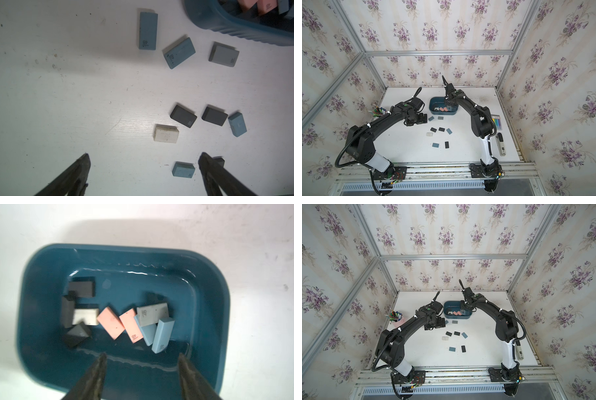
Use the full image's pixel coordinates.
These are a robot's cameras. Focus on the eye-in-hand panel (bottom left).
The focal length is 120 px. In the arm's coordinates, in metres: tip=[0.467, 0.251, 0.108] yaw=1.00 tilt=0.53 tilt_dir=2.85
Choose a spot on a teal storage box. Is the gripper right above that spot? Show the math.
Teal storage box: pixel (45, 263)
Going straight down, the gripper lands at: (149, 333)
Gap right in the picture: about -0.139 m
Gap up in the picture: about 0.088 m
Picture right, in the arm's axes = (cos(yaw), sin(yaw)) = (cos(1.00), sin(1.00)) = (0.540, 0.841)
Picture up, in the arm's axes = (-sin(yaw), cos(yaw)) = (-0.841, 0.540)
Move = gap right * picture right + gap up * picture up = -0.139 * (0.540, 0.841) + 0.088 * (-0.841, 0.540) = (-0.149, -0.069) m
Goal = tip + move = (0.467, 0.251) + (-0.149, -0.069) = (0.318, 0.182) m
Length of the move = sqrt((-0.149)^2 + (-0.069)^2) = 0.164 m
Lined up (within 0.02 m)? 0.164 >= 0.02, so no
